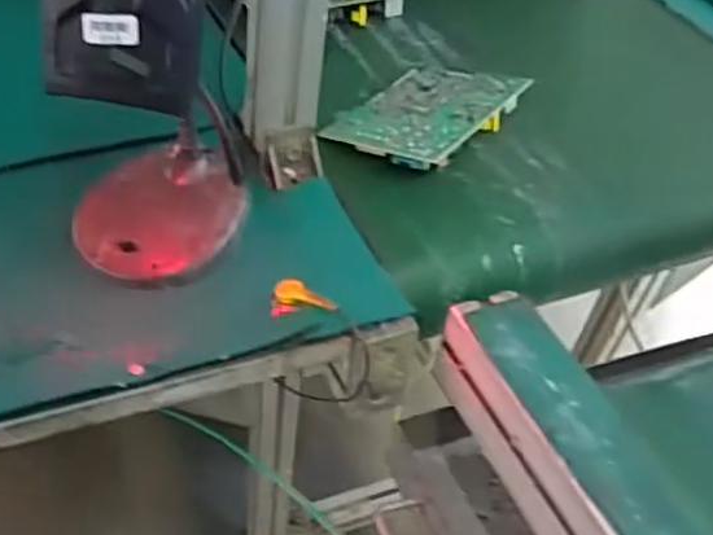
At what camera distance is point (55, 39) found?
1.176 ft

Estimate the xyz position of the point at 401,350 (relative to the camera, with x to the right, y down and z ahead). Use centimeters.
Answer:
(2.6, 5.2, 49.5)

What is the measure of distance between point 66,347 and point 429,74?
0.376m

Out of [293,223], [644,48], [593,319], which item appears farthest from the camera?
[593,319]

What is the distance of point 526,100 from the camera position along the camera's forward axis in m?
0.661

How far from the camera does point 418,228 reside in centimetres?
55.5

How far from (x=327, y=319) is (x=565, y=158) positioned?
252mm

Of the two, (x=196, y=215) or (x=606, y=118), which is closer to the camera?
(x=196, y=215)

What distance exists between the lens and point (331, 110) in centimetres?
64.6

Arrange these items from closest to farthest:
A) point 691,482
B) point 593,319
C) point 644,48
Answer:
point 691,482 → point 644,48 → point 593,319

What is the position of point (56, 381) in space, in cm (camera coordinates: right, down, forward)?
(-17.0, 6.5, 42.3)

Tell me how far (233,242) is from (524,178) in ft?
0.724

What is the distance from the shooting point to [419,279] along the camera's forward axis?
53.2cm

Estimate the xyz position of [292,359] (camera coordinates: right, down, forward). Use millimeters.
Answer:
(-39, 56, 467)

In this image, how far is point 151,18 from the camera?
0.354 meters

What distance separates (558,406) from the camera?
0.416 meters

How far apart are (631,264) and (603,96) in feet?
0.513

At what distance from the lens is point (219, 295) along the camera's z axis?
0.481 meters

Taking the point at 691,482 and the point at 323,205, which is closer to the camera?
the point at 691,482

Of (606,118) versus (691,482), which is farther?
(606,118)

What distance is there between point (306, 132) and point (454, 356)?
0.197 m

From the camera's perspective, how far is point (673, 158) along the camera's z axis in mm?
626

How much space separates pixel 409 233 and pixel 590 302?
0.550 m
